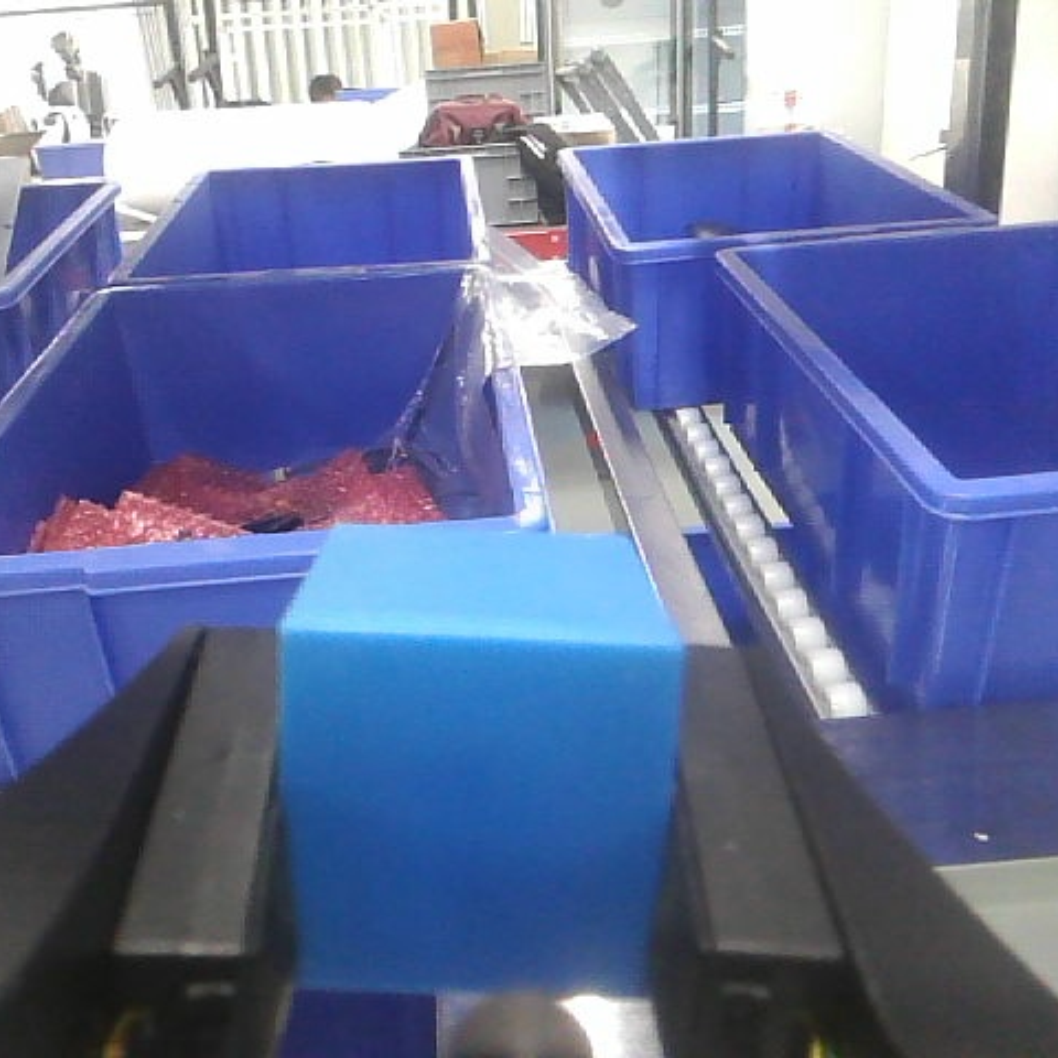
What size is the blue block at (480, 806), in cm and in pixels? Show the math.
Physical size ≈ 4.5 cm
Edges: (479, 991), (483, 533)
Size in pixels = √((483 - 479)² + (991 - 533)²) = 458 px
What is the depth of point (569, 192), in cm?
130.2
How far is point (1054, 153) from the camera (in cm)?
126.1
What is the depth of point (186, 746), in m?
0.095
